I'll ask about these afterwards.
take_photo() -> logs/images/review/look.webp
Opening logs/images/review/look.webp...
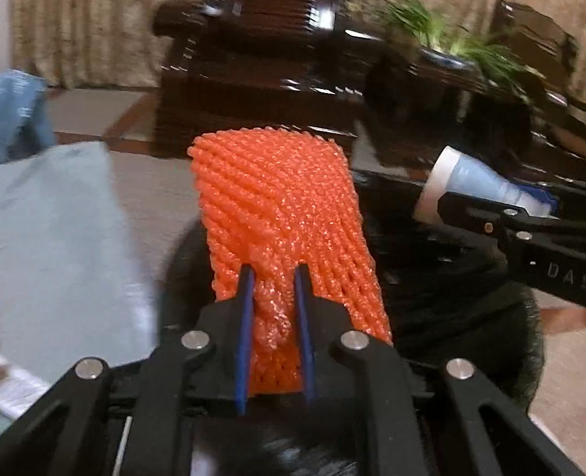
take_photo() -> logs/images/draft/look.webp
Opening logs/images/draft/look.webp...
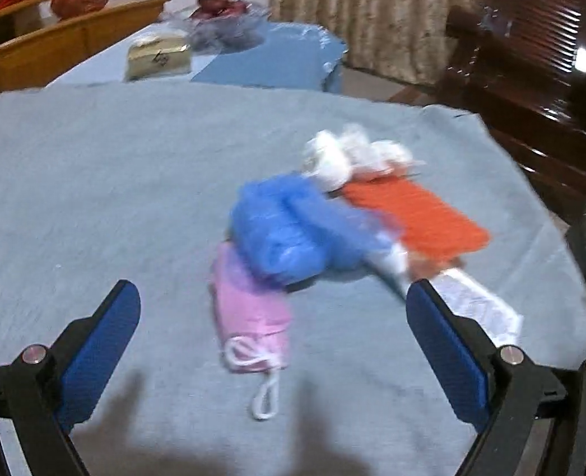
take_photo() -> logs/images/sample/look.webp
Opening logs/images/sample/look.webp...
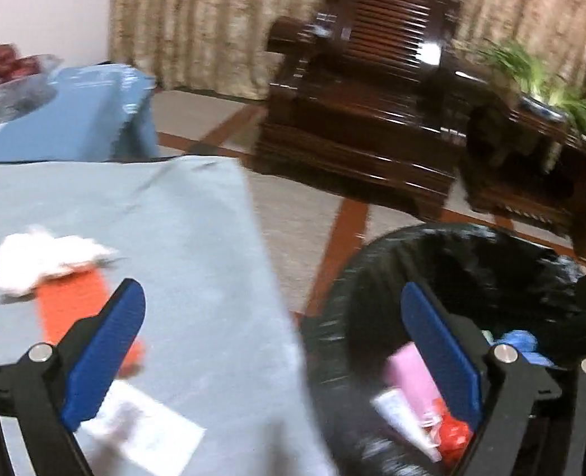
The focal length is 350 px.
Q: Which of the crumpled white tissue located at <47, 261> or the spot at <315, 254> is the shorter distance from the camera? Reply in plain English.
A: Between the crumpled white tissue located at <47, 261> and the spot at <315, 254>, the lens is nearest to the crumpled white tissue located at <47, 261>.
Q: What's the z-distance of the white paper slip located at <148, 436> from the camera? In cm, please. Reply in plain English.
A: The white paper slip located at <148, 436> is at a depth of 19.1 cm.
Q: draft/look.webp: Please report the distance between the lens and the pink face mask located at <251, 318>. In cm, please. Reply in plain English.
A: Looking through the camera, the pink face mask located at <251, 318> is about 20.0 cm away.
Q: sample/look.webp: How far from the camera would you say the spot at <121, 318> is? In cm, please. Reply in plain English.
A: The distance between the lens and the spot at <121, 318> is 9.5 cm.
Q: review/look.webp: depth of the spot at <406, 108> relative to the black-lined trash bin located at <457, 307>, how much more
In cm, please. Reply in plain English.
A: Seen from the camera, the spot at <406, 108> lies further off than the black-lined trash bin located at <457, 307> by about 102.8 cm.
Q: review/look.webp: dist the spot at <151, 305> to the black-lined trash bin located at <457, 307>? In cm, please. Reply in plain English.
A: The direct distance between the spot at <151, 305> and the black-lined trash bin located at <457, 307> works out to 29.5 cm.
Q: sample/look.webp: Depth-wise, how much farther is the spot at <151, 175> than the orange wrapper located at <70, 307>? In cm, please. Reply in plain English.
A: Behind the orange wrapper located at <70, 307>, at a greater camera distance, sits the spot at <151, 175>, by 17.3 cm.
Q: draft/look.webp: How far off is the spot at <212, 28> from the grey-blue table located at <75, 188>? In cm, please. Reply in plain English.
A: The 3D distance between the grey-blue table located at <75, 188> and the spot at <212, 28> comes to 47.9 cm.
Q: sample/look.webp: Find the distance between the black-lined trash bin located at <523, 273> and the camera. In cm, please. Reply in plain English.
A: The range from the camera to the black-lined trash bin located at <523, 273> is 35.4 cm.
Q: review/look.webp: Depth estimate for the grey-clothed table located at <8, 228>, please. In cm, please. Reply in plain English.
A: The distance between the lens and the grey-clothed table located at <8, 228> is 27.7 cm.
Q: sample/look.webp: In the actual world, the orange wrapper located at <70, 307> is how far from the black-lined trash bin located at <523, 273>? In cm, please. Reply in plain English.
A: In the real scene, the orange wrapper located at <70, 307> and the black-lined trash bin located at <523, 273> are separated by 47.6 cm, point to point.
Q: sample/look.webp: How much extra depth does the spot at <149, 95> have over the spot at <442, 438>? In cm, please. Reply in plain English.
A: The additional distance from the camera to the spot at <149, 95>, beyond the spot at <442, 438>, is 66.2 cm.
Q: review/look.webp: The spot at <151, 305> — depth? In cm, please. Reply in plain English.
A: In camera coordinates, the spot at <151, 305> has a depth of 24.7 cm.
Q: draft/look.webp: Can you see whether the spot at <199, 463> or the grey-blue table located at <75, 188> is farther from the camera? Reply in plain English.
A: Ranking the spot at <199, 463> and the grey-blue table located at <75, 188> by depth, the farther comes out as the grey-blue table located at <75, 188>.
